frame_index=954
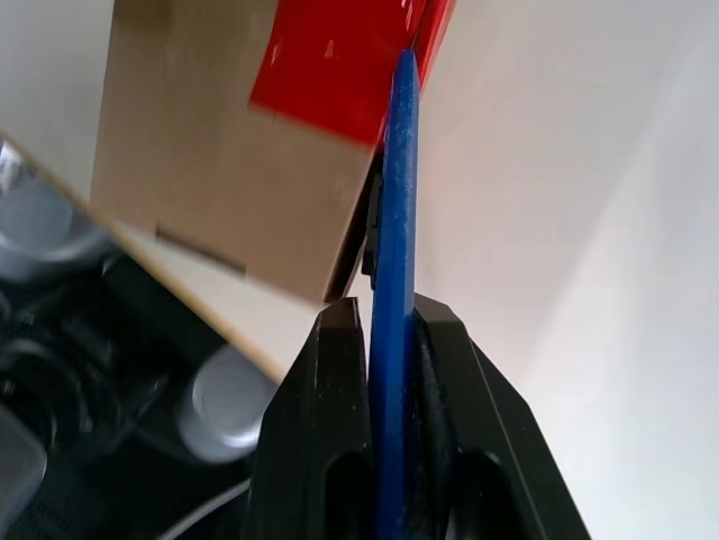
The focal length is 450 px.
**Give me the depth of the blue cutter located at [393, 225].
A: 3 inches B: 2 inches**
A

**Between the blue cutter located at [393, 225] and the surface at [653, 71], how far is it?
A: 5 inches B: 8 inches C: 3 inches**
A

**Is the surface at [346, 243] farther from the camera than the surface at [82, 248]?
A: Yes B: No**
B

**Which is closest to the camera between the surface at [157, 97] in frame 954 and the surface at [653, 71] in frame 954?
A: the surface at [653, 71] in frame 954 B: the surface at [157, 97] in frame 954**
B

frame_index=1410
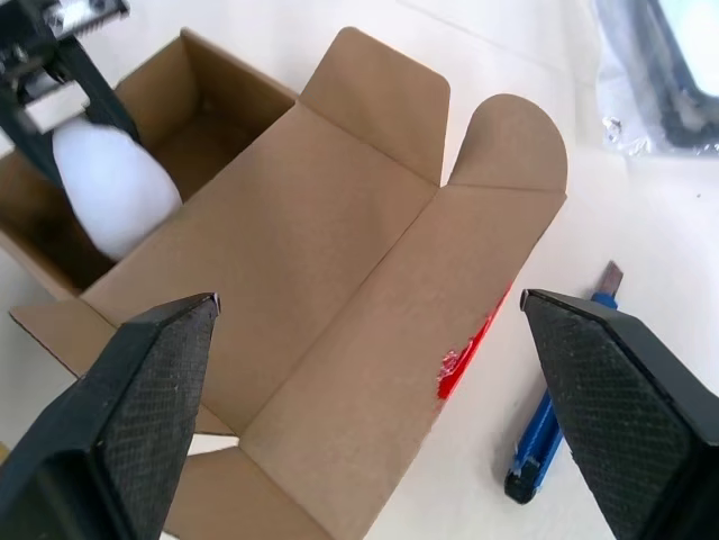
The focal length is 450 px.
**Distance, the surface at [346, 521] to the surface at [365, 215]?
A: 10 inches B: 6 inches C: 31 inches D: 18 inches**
B

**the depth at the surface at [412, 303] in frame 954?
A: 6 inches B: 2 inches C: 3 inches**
C

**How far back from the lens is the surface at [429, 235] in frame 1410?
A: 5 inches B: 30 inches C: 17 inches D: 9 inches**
D

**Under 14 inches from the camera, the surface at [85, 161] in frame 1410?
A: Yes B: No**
A

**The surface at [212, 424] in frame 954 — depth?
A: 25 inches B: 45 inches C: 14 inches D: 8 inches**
C

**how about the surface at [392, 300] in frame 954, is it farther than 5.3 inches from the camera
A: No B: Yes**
A

